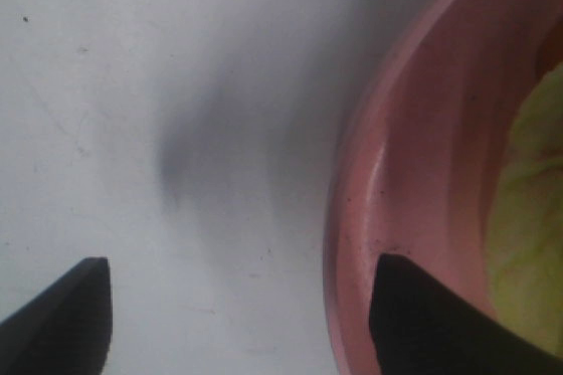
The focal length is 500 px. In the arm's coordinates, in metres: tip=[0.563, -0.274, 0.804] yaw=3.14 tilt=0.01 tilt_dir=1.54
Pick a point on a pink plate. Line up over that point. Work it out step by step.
Pink plate: at (362, 193)
Going straight down, the gripper lands at: (238, 196)
Error right in the image: about 0.039 m
Error up in the image: about 0.006 m
Image right, in the arm's axes = (cos(yaw), sin(yaw)) = (cos(3.14), sin(3.14)) = (-1.000, 0.002)
Image up, in the arm's axes = (-sin(yaw), cos(yaw)) = (-0.002, -1.000)
Move = error right * image right + error up * image up = 0.039 * (-1.000, 0.002) + 0.006 * (-0.002, -1.000) = (-0.039, -0.006) m
Goal = tip + move = (0.563, -0.274) + (-0.039, -0.006) = (0.524, -0.280) m
Length of the move = sqrt((-0.039)^2 + (-0.006)^2) = 0.039 m
Already lined up (within 0.02 m)? 0.039 >= 0.02, so no
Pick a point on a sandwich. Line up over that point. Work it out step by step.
Sandwich: at (528, 201)
Going straight down, the gripper lands at: (238, 196)
Error right in the image: about 0.077 m
Error up in the image: about 0.014 m
Image right, in the arm's axes = (cos(yaw), sin(yaw)) = (cos(3.14), sin(3.14)) = (-1.000, 0.002)
Image up, in the arm's axes = (-sin(yaw), cos(yaw)) = (-0.002, -1.000)
Move = error right * image right + error up * image up = 0.077 * (-1.000, 0.002) + 0.014 * (-0.002, -1.000) = (-0.077, -0.014) m
Goal = tip + move = (0.563, -0.274) + (-0.077, -0.014) = (0.486, -0.288) m
Length of the move = sqrt((-0.077)^2 + (-0.014)^2) = 0.078 m
Already lined up (within 0.02 m)? 0.078 >= 0.02, so no
